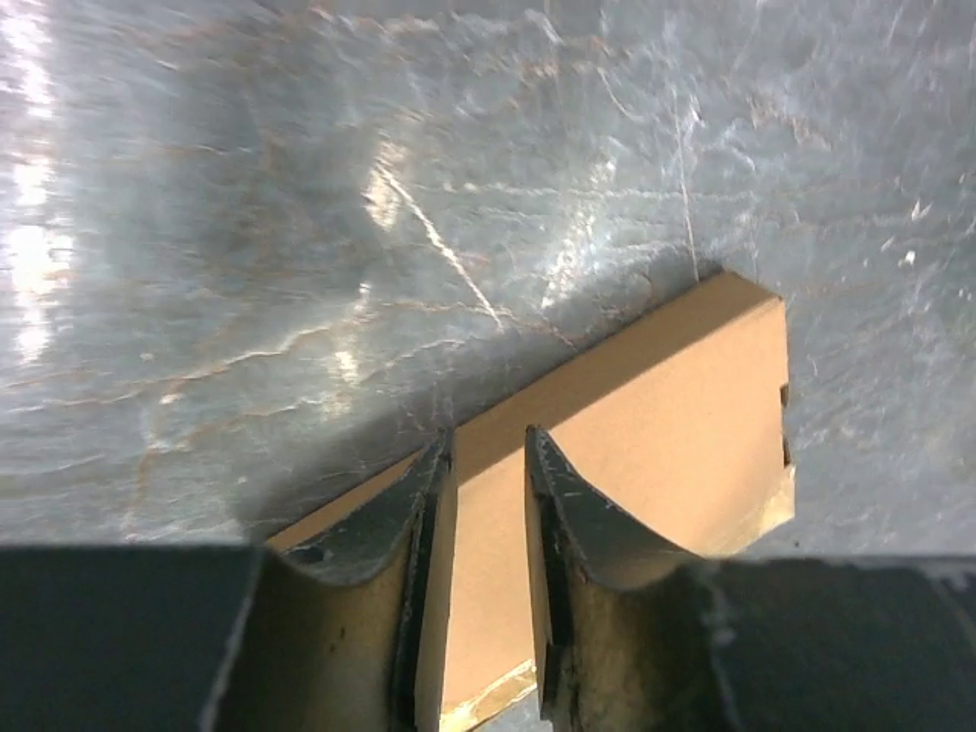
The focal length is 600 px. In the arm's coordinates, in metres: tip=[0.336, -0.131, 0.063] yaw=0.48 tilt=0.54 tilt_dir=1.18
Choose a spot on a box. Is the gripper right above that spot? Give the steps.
Box: pixel (665, 415)
Where the gripper would land: (419, 351)
Gap right in the image ≈ 0.079 m
Gap up in the image ≈ -0.030 m
Image right, in the arm's axes = (cos(yaw), sin(yaw)) = (cos(0.48), sin(0.48)) = (0.887, 0.462)
Image up, in the arm's axes = (-sin(yaw), cos(yaw)) = (-0.462, 0.887)
Move = gap right · image right + gap up · image up = 0.079 · (0.887, 0.462) + (-0.030) · (-0.462, 0.887) = (0.084, 0.010) m
Goal = tip + move = (0.336, -0.131) + (0.084, 0.010) = (0.420, -0.121) m
Distance to move = √(0.084² + 0.010²) = 0.085 m
Lined up (within 0.02 m)? 0.085 ≥ 0.02, so no
